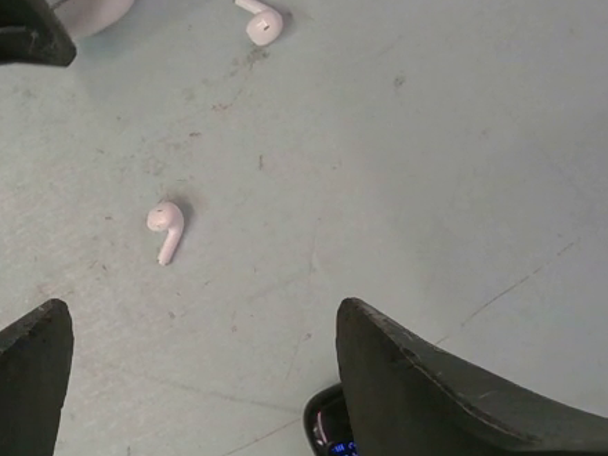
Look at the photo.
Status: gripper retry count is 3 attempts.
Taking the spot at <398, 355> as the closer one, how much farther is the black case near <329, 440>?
The offset in depth of the black case near <329, 440> relative to the spot at <398, 355> is 16.9 cm.
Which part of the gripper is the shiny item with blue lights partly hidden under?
The right-hand finger
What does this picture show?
Two pale wireless earbuds lie on a scuffed grey surface, with a glossy black object showing blue lights at the bottom and dark gripper fingers at the edge.
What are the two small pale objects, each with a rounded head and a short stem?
They are wireless earbuds.
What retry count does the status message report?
The reported retry count is 3 attempts.
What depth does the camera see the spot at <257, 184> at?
From the lens, the spot at <257, 184> is about 30.1 cm away.
